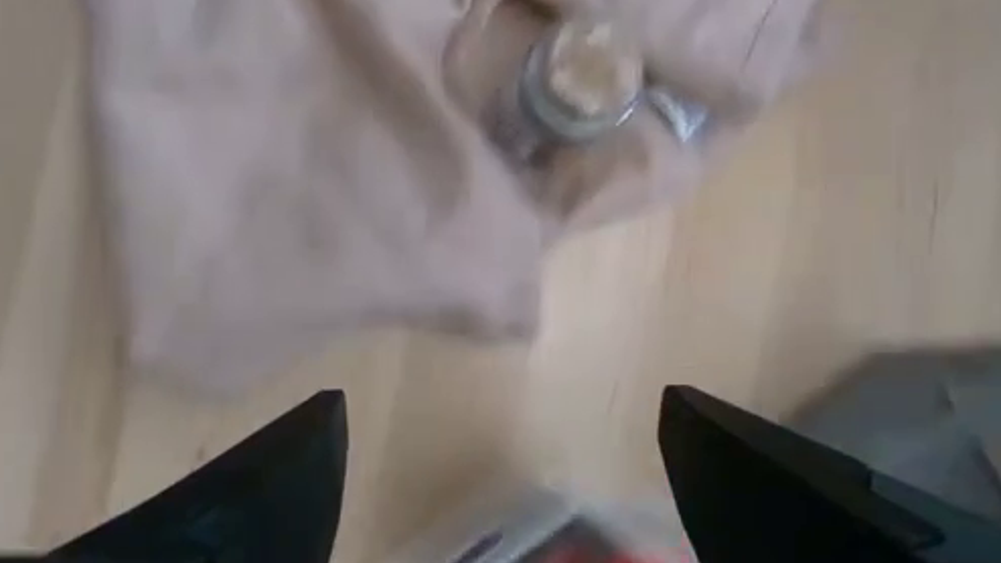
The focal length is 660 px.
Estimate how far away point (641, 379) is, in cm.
25.9
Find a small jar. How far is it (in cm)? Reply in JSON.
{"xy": [570, 100], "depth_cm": 19.6}
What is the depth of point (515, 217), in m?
0.226
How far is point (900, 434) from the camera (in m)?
0.274
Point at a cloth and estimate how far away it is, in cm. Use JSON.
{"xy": [327, 213], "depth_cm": 21.6}
